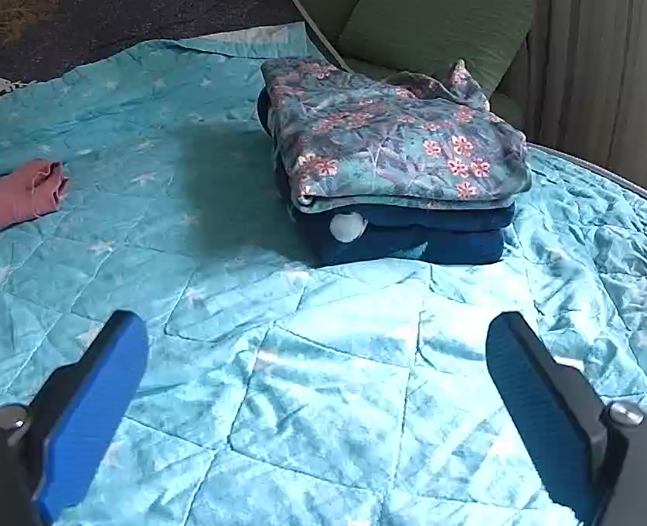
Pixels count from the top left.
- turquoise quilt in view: Y.
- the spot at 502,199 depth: 35.4 centimetres.
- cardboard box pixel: No cardboard box in this image.
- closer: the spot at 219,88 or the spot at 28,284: The spot at 28,284.
